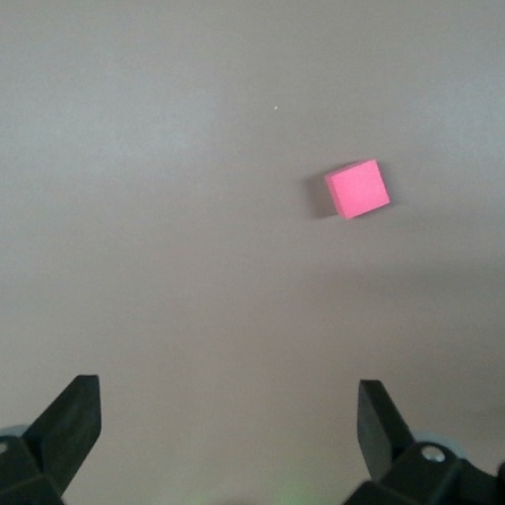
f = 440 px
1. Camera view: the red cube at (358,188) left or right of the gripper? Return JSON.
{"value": "right"}
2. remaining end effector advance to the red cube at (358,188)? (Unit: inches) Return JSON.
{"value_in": 15.7}
